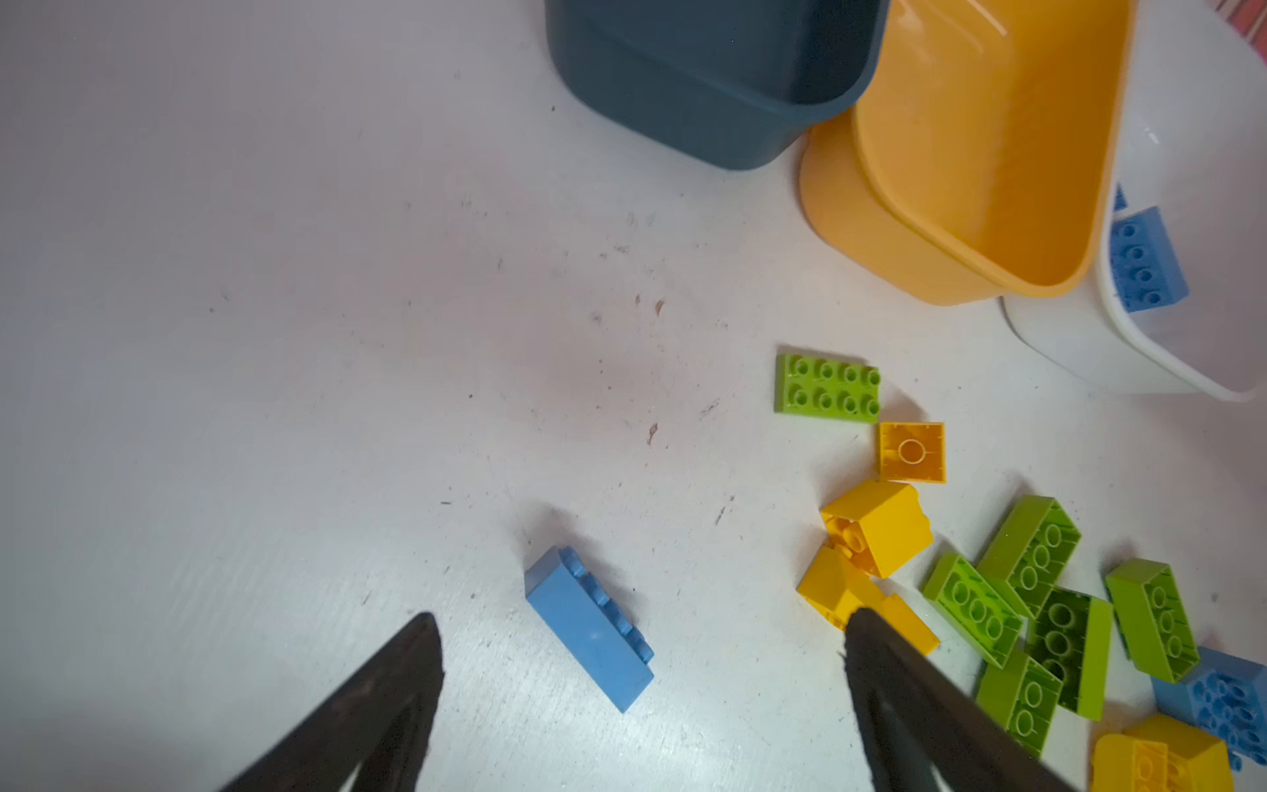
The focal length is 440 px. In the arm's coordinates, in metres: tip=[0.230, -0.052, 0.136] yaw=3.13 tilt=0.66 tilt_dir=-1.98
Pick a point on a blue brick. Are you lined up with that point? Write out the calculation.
Blue brick: at (569, 600)
Going straight down, the gripper lands at: (556, 535)
Error right in the image: about 0.002 m
Error up in the image: about -0.020 m
Image right, in the arm's axes = (cos(yaw), sin(yaw)) = (cos(3.13), sin(3.13)) = (-1.000, 0.012)
Image up, in the arm's axes = (-sin(yaw), cos(yaw)) = (-0.012, -1.000)
Move = error right * image right + error up * image up = 0.002 * (-1.000, 0.012) + (-0.020) * (-0.012, -1.000) = (-0.002, 0.020) m
Target = tip + move = (0.230, -0.052) + (-0.002, 0.020) = (0.228, -0.032) m
Length of the move = sqrt((-0.002)^2 + 0.020^2) = 0.02010 m
Lined up (within 0.02 m)? 0.02010 >= 0.02, so no
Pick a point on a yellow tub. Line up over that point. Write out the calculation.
Yellow tub: at (957, 183)
Going straight down, the gripper lands at: (556, 535)
Error right in the image: about 0.265 m
Error up in the image: about 0.208 m
Image right, in the arm's axes = (cos(yaw), sin(yaw)) = (cos(3.13), sin(3.13)) = (-1.000, 0.012)
Image up, in the arm's axes = (-sin(yaw), cos(yaw)) = (-0.012, -1.000)
Move = error right * image right + error up * image up = 0.265 * (-1.000, 0.012) + 0.208 * (-0.012, -1.000) = (-0.267, -0.205) m
Target = tip + move = (0.230, -0.052) + (-0.267, -0.205) = (-0.037, -0.257) m
Length of the move = sqrt((-0.267)^2 + (-0.205)^2) = 0.337 m
Already lined up (within 0.02 m)? 0.337 >= 0.02, so no
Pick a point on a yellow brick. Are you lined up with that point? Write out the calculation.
Yellow brick: at (877, 523)
Going straight down, the gripper lands at: (556, 535)
Error right in the image: about 0.160 m
Error up in the image: about 0.003 m
Image right, in the arm's axes = (cos(yaw), sin(yaw)) = (cos(3.13), sin(3.13)) = (-1.000, 0.012)
Image up, in the arm's axes = (-sin(yaw), cos(yaw)) = (-0.012, -1.000)
Move = error right * image right + error up * image up = 0.160 * (-1.000, 0.012) + 0.003 * (-0.012, -1.000) = (-0.160, -0.001) m
Target = tip + move = (0.230, -0.052) + (-0.160, -0.001) = (0.070, -0.053) m
Length of the move = sqrt((-0.160)^2 + (-0.001)^2) = 0.160 m
Lined up (within 0.02 m)? 0.160 >= 0.02, so no
